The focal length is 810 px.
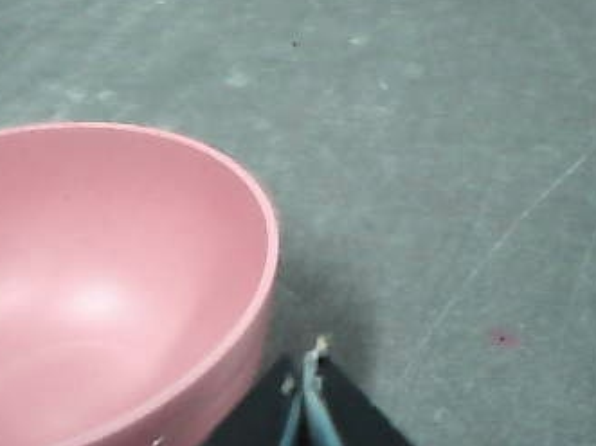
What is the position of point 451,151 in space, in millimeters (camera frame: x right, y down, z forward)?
(76, -35, 402)

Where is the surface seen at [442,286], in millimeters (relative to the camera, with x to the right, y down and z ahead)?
(57, 25, 322)

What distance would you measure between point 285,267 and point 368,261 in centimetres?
3.4

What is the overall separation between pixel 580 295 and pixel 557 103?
0.157 m

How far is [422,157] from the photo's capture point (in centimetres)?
39.9

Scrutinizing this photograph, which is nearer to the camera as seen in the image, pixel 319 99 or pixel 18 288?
pixel 18 288

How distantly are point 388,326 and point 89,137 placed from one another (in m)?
0.128

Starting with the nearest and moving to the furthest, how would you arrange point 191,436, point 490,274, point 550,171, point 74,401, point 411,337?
point 191,436 → point 74,401 → point 411,337 → point 490,274 → point 550,171

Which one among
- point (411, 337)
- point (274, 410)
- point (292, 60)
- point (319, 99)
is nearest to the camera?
point (274, 410)

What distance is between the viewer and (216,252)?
0.254 meters

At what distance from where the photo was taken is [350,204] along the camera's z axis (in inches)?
14.56

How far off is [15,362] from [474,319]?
6.49 inches

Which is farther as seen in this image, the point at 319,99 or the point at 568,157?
the point at 319,99

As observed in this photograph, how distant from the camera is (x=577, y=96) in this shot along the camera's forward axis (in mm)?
442

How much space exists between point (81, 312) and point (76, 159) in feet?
0.173

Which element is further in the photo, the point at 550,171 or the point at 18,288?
the point at 550,171

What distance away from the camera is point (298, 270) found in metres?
0.334

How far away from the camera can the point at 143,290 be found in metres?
0.276

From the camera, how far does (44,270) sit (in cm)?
28.0

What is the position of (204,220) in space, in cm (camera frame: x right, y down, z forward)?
(-3.0, -0.1, 25.9)

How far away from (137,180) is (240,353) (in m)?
0.106

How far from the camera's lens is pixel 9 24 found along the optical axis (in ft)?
1.811

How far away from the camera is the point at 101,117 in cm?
44.4
